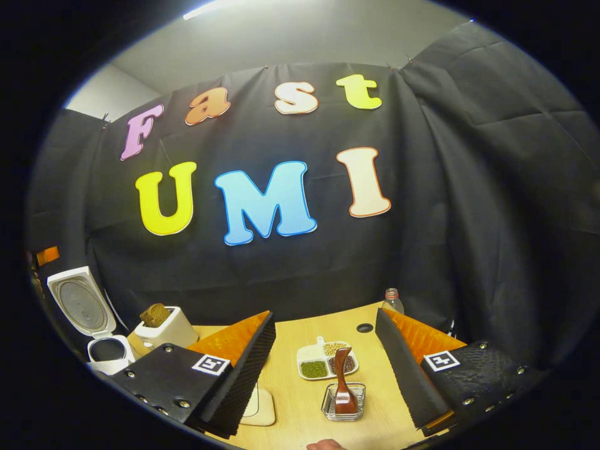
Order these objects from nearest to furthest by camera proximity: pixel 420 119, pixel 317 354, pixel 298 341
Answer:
1. pixel 317 354
2. pixel 298 341
3. pixel 420 119

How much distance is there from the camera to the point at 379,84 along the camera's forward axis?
0.724 meters

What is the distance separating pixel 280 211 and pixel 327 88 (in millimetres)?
685

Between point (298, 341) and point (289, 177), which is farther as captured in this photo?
point (289, 177)

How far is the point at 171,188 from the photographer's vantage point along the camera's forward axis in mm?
677

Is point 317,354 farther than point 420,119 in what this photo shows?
No

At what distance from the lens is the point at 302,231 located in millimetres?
707

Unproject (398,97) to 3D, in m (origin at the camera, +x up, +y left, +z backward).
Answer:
(0.717, -0.452, -0.702)

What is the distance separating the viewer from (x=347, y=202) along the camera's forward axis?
2.342ft

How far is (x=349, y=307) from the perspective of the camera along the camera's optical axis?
0.706 meters

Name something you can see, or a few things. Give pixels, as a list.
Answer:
- toaster [165, 325]
- table [297, 400]
- clear chopstick holder [360, 404]

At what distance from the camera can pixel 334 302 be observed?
0.705m

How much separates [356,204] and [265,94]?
2.230 ft

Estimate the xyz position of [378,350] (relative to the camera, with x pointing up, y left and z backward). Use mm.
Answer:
(-369, -191, -392)

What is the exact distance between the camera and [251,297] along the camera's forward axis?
0.700 metres

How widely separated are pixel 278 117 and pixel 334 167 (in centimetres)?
33.8

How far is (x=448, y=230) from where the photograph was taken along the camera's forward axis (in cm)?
61.8

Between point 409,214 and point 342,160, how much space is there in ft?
1.146
